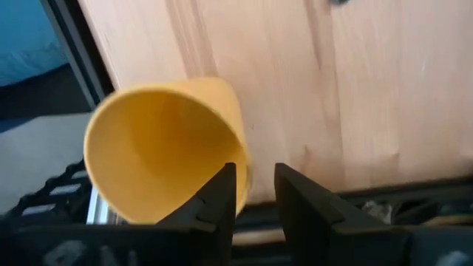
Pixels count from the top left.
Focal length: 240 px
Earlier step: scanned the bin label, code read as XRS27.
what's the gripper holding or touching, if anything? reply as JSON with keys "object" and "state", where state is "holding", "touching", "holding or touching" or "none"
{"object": "cup", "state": "holding or touching"}
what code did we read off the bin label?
The bin label code was XRS27.
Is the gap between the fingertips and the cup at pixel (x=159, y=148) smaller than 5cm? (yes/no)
No
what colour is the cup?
The cup is yellow.
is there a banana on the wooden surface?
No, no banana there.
